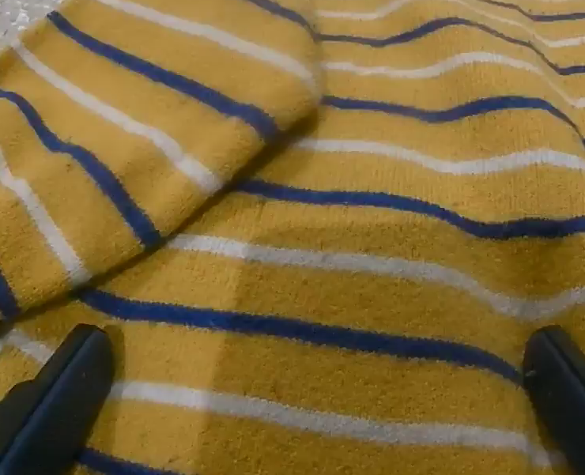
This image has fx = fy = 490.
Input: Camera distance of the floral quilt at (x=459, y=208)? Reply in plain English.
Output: No floral quilt in view, so I can't say.
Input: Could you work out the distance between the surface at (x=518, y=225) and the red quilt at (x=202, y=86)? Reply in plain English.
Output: This image doesn't seem to have a red quilt in it.
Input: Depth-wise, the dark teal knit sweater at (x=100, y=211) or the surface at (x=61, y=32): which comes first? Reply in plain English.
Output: I can't find the dark teal knit sweater in this picture.
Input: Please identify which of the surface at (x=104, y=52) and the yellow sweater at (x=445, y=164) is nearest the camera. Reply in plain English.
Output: The yellow sweater at (x=445, y=164), by the look of it.
